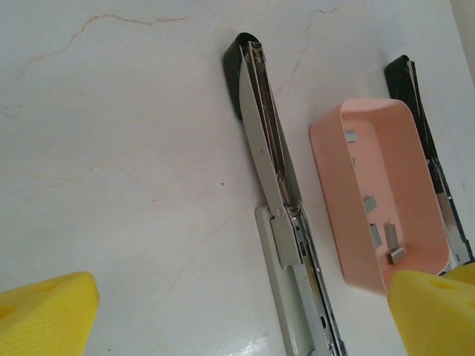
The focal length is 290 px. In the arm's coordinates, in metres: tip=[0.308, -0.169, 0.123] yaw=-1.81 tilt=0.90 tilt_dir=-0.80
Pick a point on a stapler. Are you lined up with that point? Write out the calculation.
Stapler: at (264, 141)
Going straight down, the gripper lands at: (146, 273)
Error right in the image ≈ 0.072 m
Error up in the image ≈ 0.093 m
Image right, in the arm's axes = (cos(yaw), sin(yaw)) = (cos(-1.81), sin(-1.81)) = (-0.237, -0.972)
Image up, in the arm's axes = (-sin(yaw), cos(yaw)) = (0.972, -0.237)
Move = error right · image right + error up · image up = 0.072 · (-0.237, -0.972) + 0.093 · (0.972, -0.237) = (0.073, -0.092) m
New position = tip + move = (0.308, -0.169) + (0.073, -0.092) = (0.381, -0.261) m
Distance to move = √(0.073² + (-0.092)²) = 0.117 m
Lined up (within 0.02 m)? 0.117 ≥ 0.02, so no
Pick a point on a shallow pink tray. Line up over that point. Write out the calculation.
Shallow pink tray: at (349, 207)
Going straight down, the gripper lands at: (146, 273)
Error right in the image ≈ 0.161 m
Error up in the image ≈ 0.050 m
Image right, in the arm's axes = (cos(yaw), sin(yaw)) = (cos(-1.81), sin(-1.81)) = (-0.237, -0.972)
Image up, in the arm's axes = (-sin(yaw), cos(yaw)) = (0.972, -0.237)
Move = error right · image right + error up · image up = 0.161 · (-0.237, -0.972) + 0.050 · (0.972, -0.237) = (0.010, -0.168) m
New position = tip + move = (0.308, -0.169) + (0.010, -0.168) = (0.318, -0.337) m
Distance to move = √(0.010² + (-0.168)²) = 0.168 m
Lined up before moving (within 0.02 m)? 0.168 ≥ 0.02, so no
